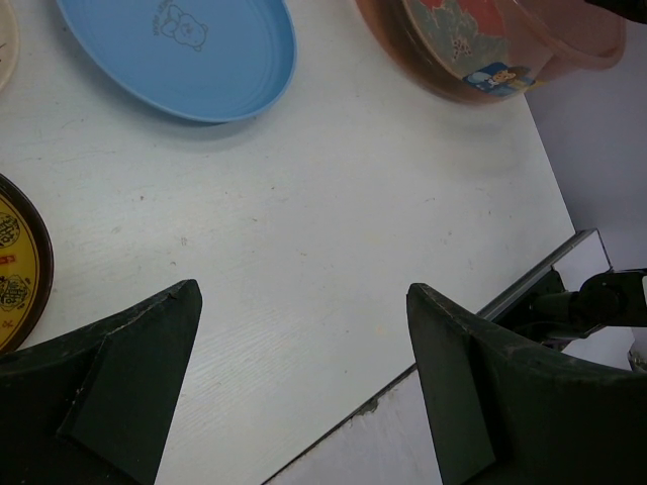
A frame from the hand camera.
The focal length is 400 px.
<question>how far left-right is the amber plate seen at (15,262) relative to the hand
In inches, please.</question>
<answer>Left by 7.3 in.</answer>
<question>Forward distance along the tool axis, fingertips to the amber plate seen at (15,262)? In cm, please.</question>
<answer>Approximately 6.6 cm.</answer>
